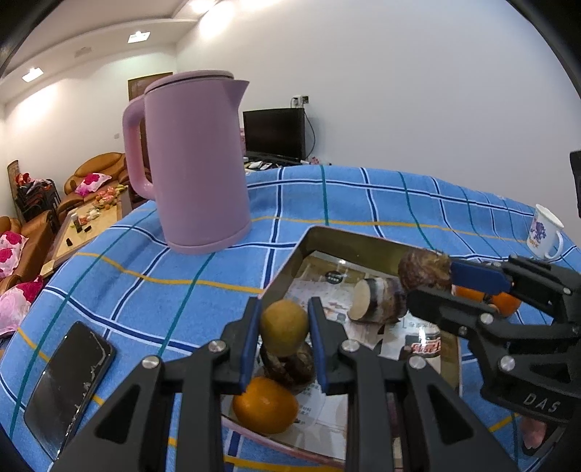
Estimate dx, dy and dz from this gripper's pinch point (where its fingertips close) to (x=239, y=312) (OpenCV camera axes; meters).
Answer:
(-0.041, 0.024, 0.062)

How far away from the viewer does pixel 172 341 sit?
6.41 inches

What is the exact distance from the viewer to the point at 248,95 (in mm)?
1926

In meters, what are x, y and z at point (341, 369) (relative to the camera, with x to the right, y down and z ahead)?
(0.021, 0.044, 0.071)

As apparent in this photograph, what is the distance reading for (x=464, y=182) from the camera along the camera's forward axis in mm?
974

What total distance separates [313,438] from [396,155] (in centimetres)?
155.0

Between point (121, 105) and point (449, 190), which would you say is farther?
point (121, 105)

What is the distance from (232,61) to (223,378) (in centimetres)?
286.2

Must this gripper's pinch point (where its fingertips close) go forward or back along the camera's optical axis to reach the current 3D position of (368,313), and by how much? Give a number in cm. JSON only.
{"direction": "forward", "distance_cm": 3.5}

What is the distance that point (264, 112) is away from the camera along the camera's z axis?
5.611ft

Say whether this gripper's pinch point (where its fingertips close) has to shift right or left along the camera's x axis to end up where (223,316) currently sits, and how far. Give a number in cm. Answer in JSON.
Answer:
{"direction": "left", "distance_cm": 5.5}

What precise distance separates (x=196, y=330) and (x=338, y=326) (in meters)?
0.14

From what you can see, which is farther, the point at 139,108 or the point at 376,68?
the point at 376,68

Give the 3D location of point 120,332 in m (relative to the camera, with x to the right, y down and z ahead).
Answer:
(-0.163, 0.083, 0.164)

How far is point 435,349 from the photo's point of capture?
0.14 metres

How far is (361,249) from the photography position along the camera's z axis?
0.746 feet

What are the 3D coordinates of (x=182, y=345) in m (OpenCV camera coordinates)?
(-0.087, 0.082, 0.161)

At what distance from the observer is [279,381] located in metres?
0.12

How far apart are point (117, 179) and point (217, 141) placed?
3.38 m

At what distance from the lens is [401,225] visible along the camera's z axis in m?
0.32

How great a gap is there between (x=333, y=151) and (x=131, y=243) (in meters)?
1.63

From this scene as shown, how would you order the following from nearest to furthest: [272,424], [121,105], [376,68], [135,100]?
[272,424]
[135,100]
[376,68]
[121,105]

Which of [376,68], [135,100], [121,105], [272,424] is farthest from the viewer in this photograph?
[121,105]

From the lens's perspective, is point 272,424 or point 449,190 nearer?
point 272,424

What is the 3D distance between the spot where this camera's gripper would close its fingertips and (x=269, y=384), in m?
0.05

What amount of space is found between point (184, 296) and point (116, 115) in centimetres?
423.7

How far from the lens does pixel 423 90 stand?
0.89 metres
